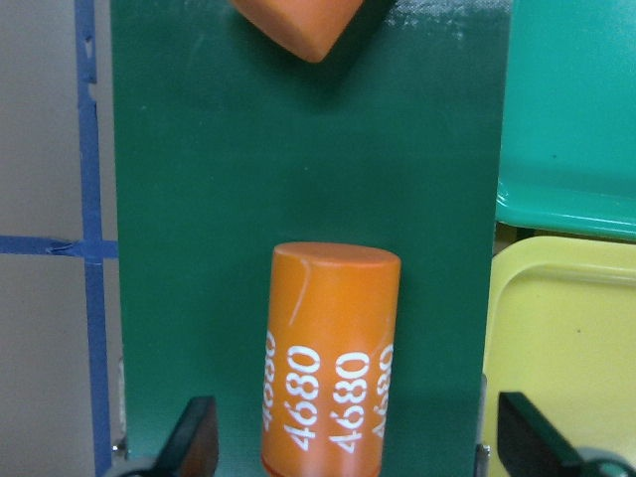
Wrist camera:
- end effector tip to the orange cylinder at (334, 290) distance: 1.8 in
